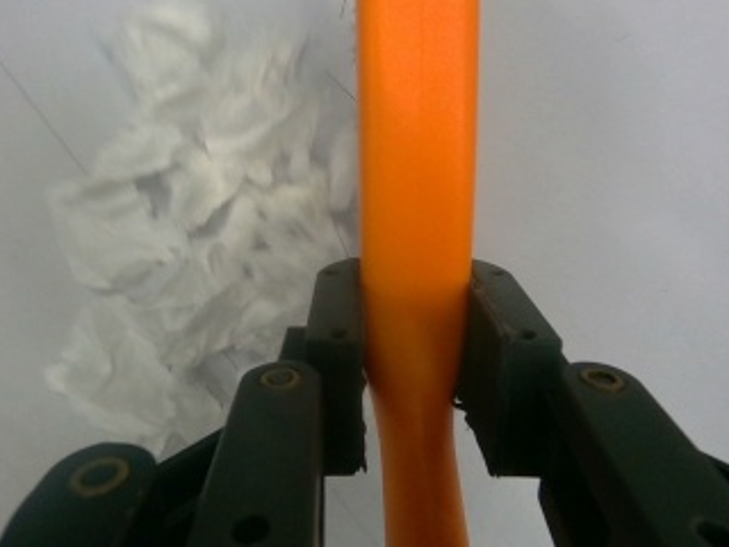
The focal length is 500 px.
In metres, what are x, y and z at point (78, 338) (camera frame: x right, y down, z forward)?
(-0.110, 0.025, 0.191)

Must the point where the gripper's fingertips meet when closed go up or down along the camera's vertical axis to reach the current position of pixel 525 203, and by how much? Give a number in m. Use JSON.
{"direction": "up", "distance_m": 0.033}

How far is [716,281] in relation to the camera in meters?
0.188

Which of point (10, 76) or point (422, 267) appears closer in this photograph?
point (422, 267)

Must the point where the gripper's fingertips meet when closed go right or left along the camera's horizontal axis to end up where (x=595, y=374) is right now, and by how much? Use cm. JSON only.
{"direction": "right", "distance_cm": 2.5}

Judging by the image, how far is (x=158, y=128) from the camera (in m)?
0.196

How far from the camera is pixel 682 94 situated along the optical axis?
192 millimetres

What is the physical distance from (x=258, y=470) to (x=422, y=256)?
5.0 cm

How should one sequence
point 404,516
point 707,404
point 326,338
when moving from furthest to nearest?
point 707,404, point 404,516, point 326,338

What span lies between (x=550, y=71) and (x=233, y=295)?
0.151 meters

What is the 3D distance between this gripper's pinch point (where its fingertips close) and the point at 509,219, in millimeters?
95

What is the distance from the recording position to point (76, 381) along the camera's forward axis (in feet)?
0.618

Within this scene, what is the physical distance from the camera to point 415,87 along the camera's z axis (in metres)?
0.086

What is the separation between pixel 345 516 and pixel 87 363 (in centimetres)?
11.4

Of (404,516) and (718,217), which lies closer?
(404,516)

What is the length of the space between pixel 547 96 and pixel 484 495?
155 millimetres

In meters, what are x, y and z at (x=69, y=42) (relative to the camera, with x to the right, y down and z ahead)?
(-0.120, -0.094, 0.200)

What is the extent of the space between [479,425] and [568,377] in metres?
0.021

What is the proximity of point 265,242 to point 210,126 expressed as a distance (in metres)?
0.052

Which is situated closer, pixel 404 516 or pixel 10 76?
pixel 404 516

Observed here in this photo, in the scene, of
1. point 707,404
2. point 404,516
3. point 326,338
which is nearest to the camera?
point 326,338

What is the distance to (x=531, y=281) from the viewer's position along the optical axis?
18.9cm

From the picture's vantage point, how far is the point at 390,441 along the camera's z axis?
10.1cm

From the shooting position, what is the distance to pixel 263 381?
0.072 metres

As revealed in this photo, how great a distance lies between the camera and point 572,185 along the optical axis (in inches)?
7.53

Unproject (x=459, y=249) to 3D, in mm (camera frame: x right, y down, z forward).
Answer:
(18, -4, 92)

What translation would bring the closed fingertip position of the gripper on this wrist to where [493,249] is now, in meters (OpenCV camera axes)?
(0.040, -0.016, 0.078)
